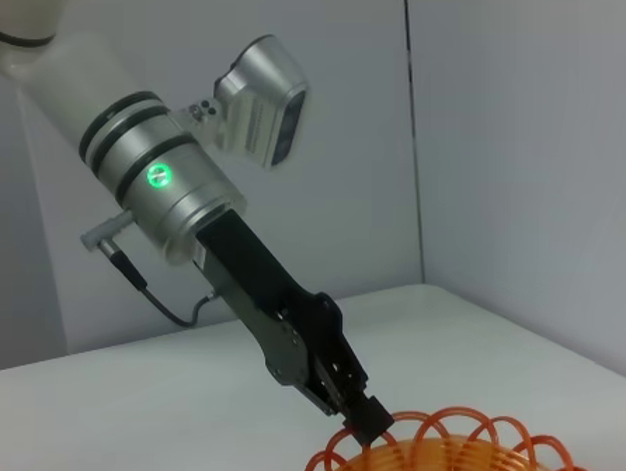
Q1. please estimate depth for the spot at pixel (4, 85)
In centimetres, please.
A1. Close to 114.0 centimetres.

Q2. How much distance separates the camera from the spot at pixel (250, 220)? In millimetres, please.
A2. Maybe 880 millimetres.

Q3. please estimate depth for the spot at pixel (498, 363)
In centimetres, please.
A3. The camera is 70.9 centimetres from the spot at pixel (498, 363).

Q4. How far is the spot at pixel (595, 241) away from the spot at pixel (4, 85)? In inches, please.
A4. About 32.0 inches apart.

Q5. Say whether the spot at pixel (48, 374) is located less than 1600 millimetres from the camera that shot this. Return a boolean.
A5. True

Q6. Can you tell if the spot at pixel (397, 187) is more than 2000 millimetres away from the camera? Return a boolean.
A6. False

